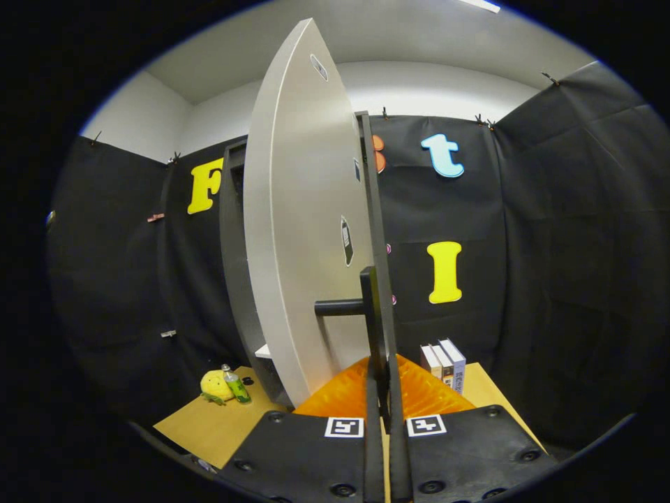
the spot at pixel (x=481, y=189) depth (from camera) (inches) ... 33.1
distance from the spot at pixel (x=530, y=175) to the spot at pixel (x=542, y=242) (inches) ... 13.0
foreground pick, the spot at pixel (x=530, y=175) vs the spot at pixel (x=241, y=309) ... spot at pixel (x=241, y=309)
the spot at pixel (x=553, y=165) distance from lens (inches) ... 19.2
the spot at pixel (x=292, y=416) ↔ the spot at pixel (x=241, y=309) distance (inches) ... 19.3
the spot at pixel (x=292, y=416) or the spot at pixel (x=470, y=381) farther away ... spot at pixel (x=470, y=381)
